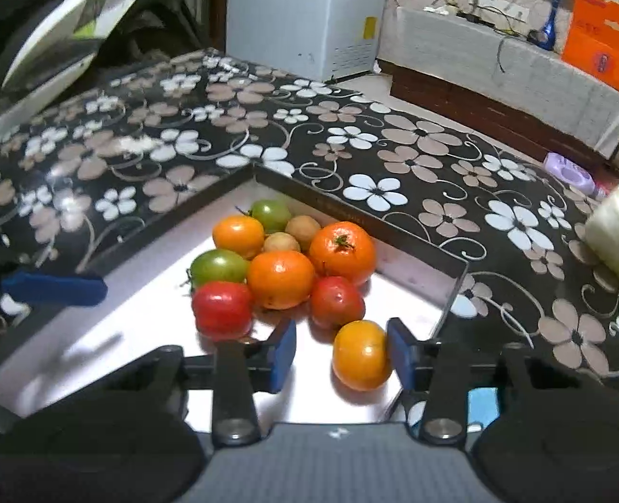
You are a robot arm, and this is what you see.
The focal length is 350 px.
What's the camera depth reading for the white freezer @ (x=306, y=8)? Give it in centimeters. 148.3 cm
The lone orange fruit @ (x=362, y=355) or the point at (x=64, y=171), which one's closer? The lone orange fruit @ (x=362, y=355)
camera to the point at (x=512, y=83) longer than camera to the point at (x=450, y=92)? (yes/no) No
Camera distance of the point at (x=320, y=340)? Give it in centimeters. 20.1 cm
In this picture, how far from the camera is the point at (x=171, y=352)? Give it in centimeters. 9.0 cm
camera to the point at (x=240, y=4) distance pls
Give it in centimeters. 170.5 cm
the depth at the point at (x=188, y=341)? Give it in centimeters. 19.5 cm
